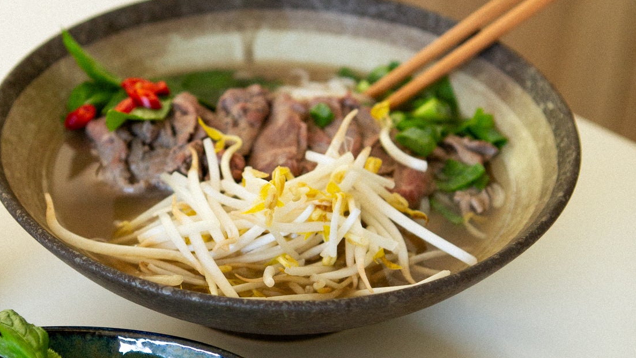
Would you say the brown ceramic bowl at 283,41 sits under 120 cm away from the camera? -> Yes
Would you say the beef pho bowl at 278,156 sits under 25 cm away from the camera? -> No
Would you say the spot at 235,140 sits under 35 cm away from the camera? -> No
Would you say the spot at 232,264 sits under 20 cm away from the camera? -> No
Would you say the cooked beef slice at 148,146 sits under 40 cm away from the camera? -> No
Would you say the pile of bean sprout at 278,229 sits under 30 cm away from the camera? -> No
